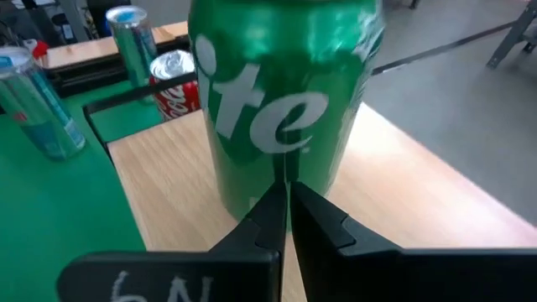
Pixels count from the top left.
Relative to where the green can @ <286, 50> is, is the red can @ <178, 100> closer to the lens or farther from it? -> Farther.
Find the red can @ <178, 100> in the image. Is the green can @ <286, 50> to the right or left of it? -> Right.
